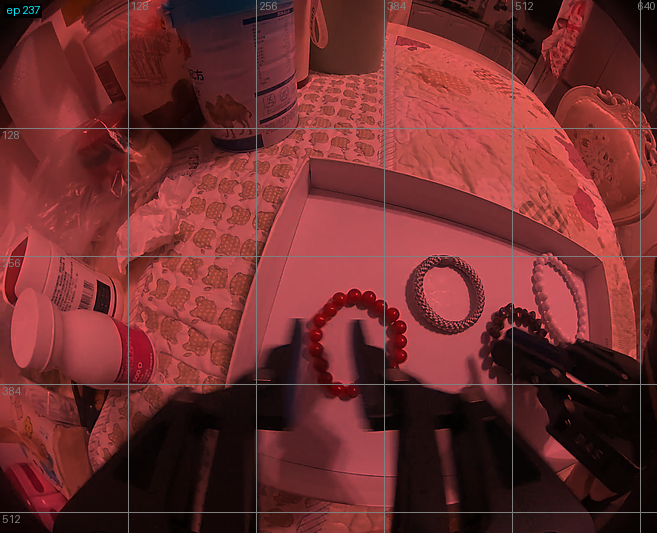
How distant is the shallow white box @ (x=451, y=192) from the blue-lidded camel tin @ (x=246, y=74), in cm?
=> 18.5 centimetres
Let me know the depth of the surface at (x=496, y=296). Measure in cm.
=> 16.8 centimetres
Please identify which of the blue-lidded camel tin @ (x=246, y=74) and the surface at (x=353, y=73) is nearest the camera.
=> the blue-lidded camel tin @ (x=246, y=74)
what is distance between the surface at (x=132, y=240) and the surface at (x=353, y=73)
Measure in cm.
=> 35.2 centimetres
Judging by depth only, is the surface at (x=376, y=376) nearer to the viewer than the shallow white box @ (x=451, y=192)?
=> yes
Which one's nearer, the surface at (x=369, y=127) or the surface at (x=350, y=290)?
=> the surface at (x=350, y=290)
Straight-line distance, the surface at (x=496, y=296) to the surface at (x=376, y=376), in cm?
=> 15.0 centimetres
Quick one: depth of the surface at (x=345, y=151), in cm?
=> 22.0 centimetres
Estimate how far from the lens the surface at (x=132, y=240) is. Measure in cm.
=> 15.2 centimetres
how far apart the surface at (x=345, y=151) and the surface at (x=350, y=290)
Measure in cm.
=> 13.7 centimetres
